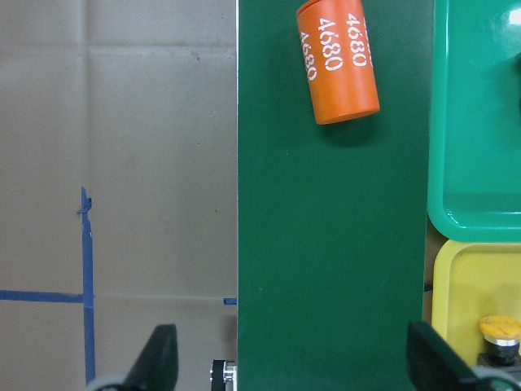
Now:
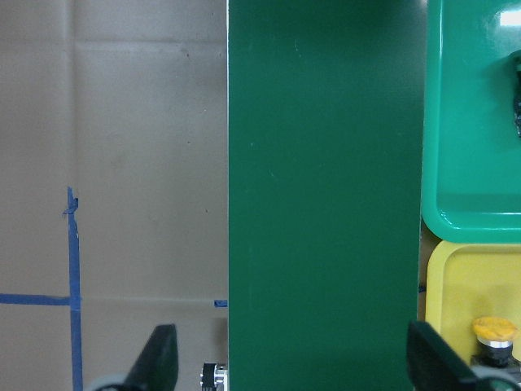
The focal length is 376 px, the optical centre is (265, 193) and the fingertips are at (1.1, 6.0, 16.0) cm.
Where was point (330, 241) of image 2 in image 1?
[337, 242]
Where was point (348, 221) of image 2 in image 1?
[354, 223]
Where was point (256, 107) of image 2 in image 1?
[266, 109]
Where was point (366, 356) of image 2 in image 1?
[372, 356]
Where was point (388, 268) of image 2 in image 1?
[394, 268]
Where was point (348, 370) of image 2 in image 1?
[353, 370]
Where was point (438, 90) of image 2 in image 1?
[444, 91]
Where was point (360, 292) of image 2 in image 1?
[366, 292]
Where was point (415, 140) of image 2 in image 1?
[422, 141]
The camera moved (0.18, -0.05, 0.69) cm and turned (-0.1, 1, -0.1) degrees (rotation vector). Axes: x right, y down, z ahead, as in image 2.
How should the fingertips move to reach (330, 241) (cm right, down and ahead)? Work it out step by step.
Match in image 1: (337, 242)
Lens distortion: small
Without the rotation = (337, 242) rotated by (0.1, -1, 0.1) degrees = (330, 241)
Disparity in x = 330 - 330 = 0 px, too small to triangulate
Estimated depth ≈ 29.1 cm
Right of the camera = (x - centre x) * depth / focal length = (330 - 265) * 29.1 / 376 = 5.0 cm
Down from the camera = (y - centre y) * depth / focal length = (241 - 193) * 29.1 / 376 = 3.7 cm
Offset = (right, down, depth) - fingertips = (5.0, 3.7, 29.1) - (1.1, 6.0, 16.0) = (3.9, -2.3, 13.1) cm
Between the fingers? no
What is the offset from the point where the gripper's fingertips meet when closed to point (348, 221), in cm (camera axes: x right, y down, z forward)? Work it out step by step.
Match in image 1: (354, 223)
Lens distortion: small
Without the rotation = (354, 223) rotated by (0.1, -1, 0.1) degrees = (347, 222)
Disparity in x = 347 - 348 = -1 px, too small to triangulate
Estimated depth ≈ 28.9 cm
Right of the camera = (x - centre x) * depth / focal length = (348 - 265) * 28.9 / 376 = 6.4 cm
Down from the camera = (y - centre y) * depth / focal length = (221 - 193) * 28.9 / 376 = 2.2 cm
Offset = (right, down, depth) - fingertips = (6.4, 2.2, 28.9) - (1.1, 6.0, 16.0) = (5.3, -3.8, 12.9) cm
Between the fingers? no
